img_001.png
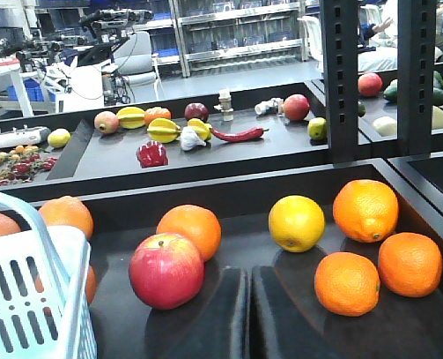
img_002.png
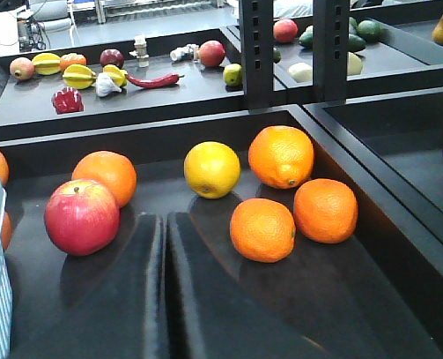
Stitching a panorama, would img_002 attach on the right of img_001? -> Yes.
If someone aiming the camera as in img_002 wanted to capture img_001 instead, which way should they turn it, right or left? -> Left.
